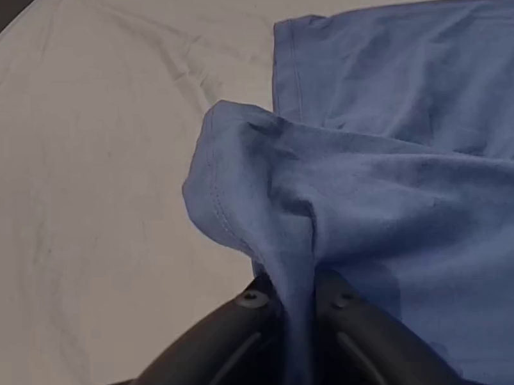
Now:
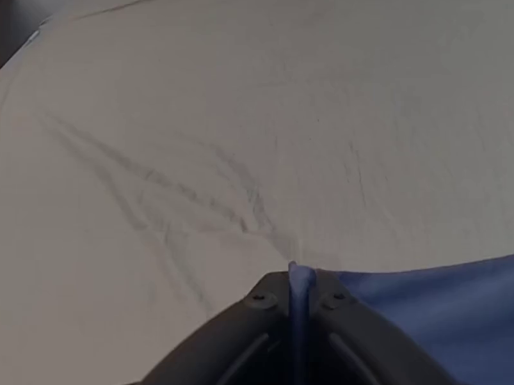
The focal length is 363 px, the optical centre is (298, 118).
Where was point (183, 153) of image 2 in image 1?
[230, 22]
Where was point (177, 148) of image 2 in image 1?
[225, 18]
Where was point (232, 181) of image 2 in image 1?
[274, 40]
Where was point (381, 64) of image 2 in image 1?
out of view
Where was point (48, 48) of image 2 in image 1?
out of view
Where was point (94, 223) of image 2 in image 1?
[138, 77]
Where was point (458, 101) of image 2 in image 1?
out of view
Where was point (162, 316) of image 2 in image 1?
[190, 144]
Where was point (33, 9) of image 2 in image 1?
out of view
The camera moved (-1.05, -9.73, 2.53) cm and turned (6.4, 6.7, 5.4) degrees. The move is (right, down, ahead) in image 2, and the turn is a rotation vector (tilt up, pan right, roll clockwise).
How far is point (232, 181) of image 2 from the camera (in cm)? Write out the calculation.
In image 1: (274, 40)
Lens distortion: small
With the camera's turn undone = (274, 40) rotated by (-6.4, -6.7, -5.4) degrees = (226, 85)
Shift in y = 85 − 181 = -96 px
Pixels from centre = 85 − 118 = -33 px
Depth = (focal length × move down − pixels from centre × move ahead) / shift = (363 × (-9.73) − (-33) × 2.53) / (-96) = (-3531.99 − (-83.49)) / (-96) = -3448.5 / (-96) = 35.9 cm
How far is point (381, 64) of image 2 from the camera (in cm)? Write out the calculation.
In image 1: out of view, so can't triangulate
Depth by eye ≈ 45.2 cm
